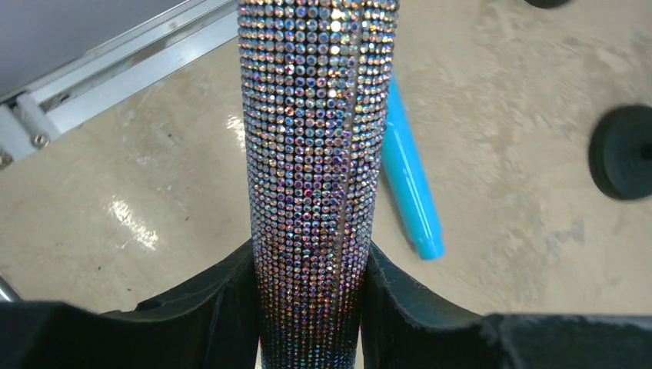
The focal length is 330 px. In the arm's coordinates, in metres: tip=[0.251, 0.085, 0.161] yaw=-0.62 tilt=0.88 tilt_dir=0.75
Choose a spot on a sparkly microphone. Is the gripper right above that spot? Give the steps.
Sparkly microphone: at (315, 42)
Spot straight below the gripper: (281, 217)
Gap right in the image: about -0.016 m (measured parallel to the ground, though from here the point appears right of the landing spot)
Gap up in the image: about 0.053 m
Image right, in the arm's axes = (cos(yaw), sin(yaw)) = (cos(-0.62), sin(-0.62)) = (0.814, -0.581)
Image up, in the arm's axes = (-sin(yaw), cos(yaw)) = (0.581, 0.814)
Move = gap right * image right + gap up * image up = -0.016 * (0.814, -0.581) + 0.053 * (0.581, 0.814) = (0.018, 0.052) m
New position = tip + move = (0.251, 0.085) + (0.018, 0.052) = (0.269, 0.137) m
Length of the move = sqrt(0.018^2 + 0.052^2) = 0.055 m
Lined up (within 0.02 m)? 0.055 >= 0.02, so no
